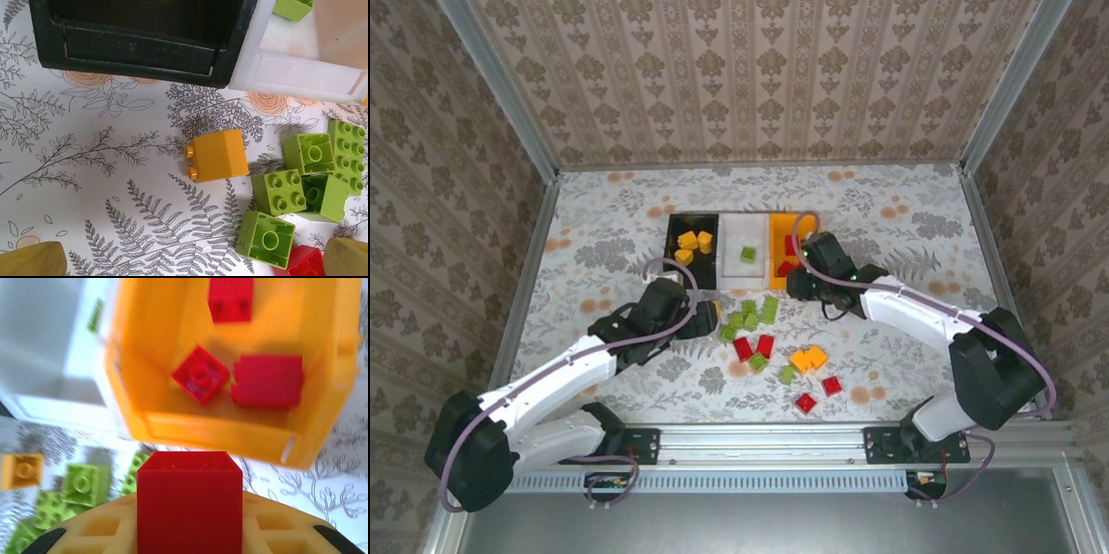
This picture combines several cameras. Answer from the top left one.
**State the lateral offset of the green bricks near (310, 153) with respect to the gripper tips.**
Should be 9.6 cm right.

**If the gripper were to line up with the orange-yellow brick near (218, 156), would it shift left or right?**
Confirmed: right.

